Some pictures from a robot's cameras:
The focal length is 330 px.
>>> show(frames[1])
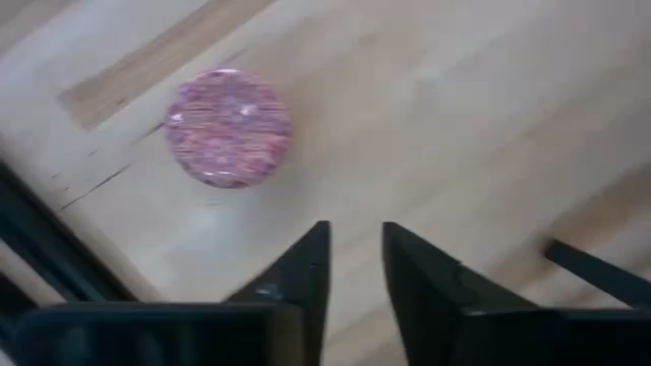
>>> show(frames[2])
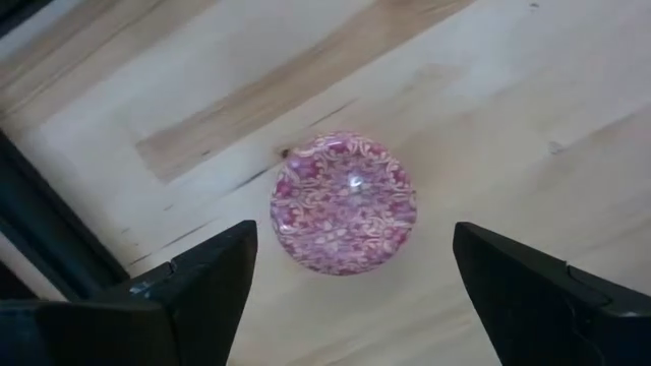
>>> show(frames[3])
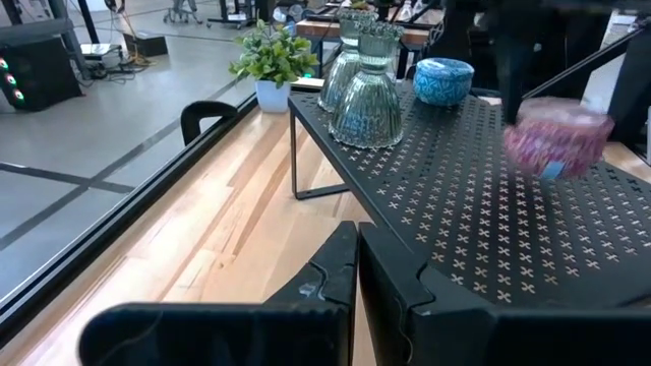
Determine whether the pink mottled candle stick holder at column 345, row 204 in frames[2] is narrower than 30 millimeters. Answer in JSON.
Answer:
{"estimate": false}
